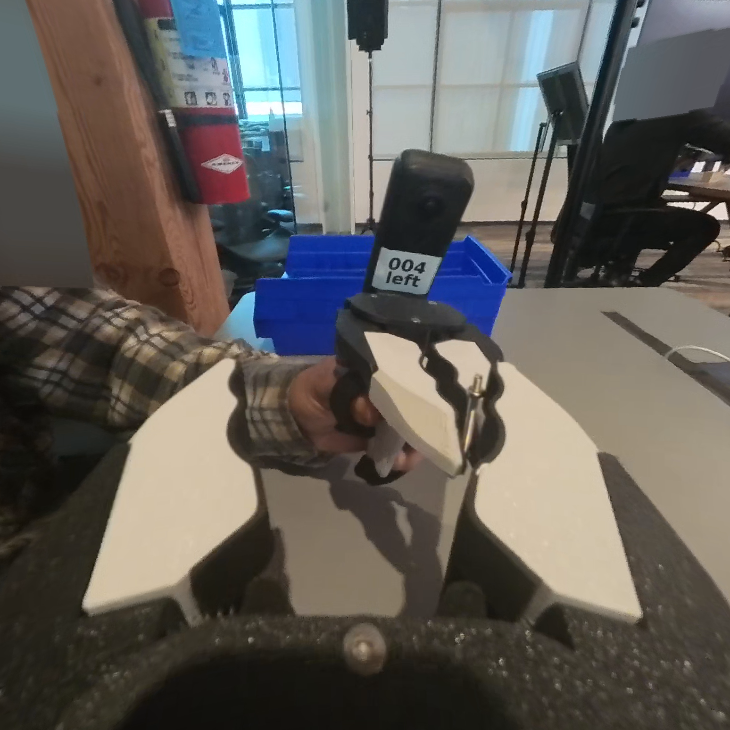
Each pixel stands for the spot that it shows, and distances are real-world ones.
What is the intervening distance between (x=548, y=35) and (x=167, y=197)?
205.58 inches

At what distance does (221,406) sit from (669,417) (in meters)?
0.43

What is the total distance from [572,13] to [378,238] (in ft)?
18.35

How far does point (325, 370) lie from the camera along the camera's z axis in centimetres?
24.7

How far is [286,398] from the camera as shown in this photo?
26.9 centimetres

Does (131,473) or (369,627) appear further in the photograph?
(131,473)

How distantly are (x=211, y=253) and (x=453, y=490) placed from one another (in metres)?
0.72

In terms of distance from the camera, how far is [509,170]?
473.0 centimetres

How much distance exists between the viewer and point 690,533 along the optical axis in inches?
10.10

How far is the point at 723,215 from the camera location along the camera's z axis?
186.22 inches

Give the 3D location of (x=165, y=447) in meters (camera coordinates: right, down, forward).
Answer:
(-0.045, 0.019, 0.085)

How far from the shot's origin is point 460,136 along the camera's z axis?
4.60m

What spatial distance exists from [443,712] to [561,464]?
0.185 feet

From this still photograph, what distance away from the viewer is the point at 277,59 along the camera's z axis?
3.95m

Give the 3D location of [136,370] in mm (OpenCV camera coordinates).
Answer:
(-199, 6, 332)

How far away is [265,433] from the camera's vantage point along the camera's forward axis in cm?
28.2

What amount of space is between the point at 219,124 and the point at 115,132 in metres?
0.15

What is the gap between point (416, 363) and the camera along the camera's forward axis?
0.596 feet

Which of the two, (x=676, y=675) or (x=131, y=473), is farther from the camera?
(x=131, y=473)

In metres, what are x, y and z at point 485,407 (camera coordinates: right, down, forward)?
(0.040, 0.015, 0.125)
